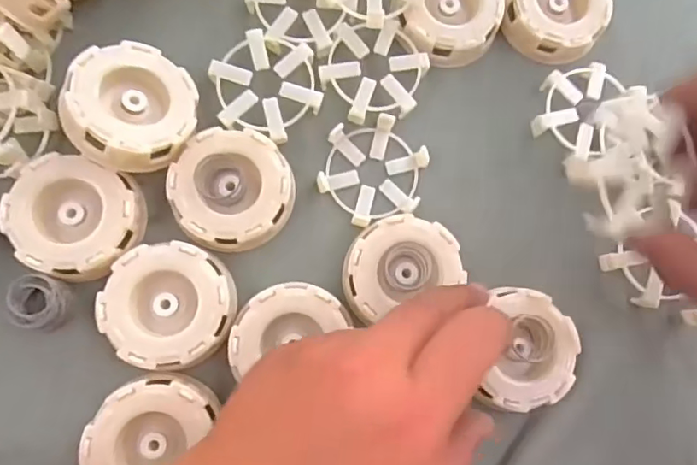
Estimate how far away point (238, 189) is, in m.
0.27
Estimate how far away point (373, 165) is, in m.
0.30
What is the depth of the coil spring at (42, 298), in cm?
26.3
